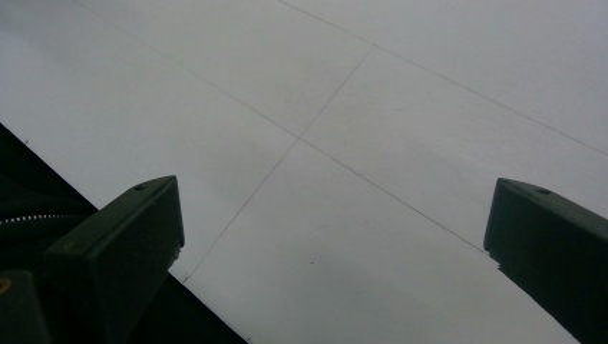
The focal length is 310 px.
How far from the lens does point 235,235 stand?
0.595 feet

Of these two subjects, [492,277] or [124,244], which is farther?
[492,277]

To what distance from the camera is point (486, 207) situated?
17.9 centimetres

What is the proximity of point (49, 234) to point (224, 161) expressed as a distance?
10.9cm

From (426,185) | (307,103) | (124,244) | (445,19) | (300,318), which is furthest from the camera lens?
(445,19)

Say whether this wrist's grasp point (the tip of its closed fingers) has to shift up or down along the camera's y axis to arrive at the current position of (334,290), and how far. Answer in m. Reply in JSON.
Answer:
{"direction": "down", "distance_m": 0.055}

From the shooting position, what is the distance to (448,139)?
0.20 meters

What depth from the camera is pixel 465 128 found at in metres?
0.20

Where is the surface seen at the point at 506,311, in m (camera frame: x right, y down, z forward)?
(0.105, 0.071, 0.158)

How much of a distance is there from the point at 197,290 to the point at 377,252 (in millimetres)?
102

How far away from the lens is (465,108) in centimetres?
20.3

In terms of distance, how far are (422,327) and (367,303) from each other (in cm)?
2.9

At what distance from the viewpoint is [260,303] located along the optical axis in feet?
0.55

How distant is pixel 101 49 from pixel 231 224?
183 millimetres

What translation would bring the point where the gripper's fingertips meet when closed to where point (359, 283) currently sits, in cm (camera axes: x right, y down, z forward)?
(2.1, 5.1, 5.5)

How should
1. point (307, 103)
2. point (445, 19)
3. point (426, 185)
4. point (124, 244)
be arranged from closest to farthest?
point (124, 244) → point (426, 185) → point (307, 103) → point (445, 19)

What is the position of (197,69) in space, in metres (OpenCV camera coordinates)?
(-0.078, -0.076, 0.229)

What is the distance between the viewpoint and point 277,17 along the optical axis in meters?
0.24

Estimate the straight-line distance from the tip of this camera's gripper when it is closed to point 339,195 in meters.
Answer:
0.08

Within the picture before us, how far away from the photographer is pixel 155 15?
254 millimetres

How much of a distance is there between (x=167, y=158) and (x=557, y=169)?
0.24 meters

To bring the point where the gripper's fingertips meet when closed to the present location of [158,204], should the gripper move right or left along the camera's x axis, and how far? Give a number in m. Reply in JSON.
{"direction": "left", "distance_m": 0.046}

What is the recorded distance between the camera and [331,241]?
6.97 inches

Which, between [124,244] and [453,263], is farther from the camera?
[453,263]

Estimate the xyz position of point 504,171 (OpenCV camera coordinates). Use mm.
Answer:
(121, -1, 186)

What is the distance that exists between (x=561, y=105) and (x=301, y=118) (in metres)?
0.17

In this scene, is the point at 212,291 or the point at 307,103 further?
the point at 307,103
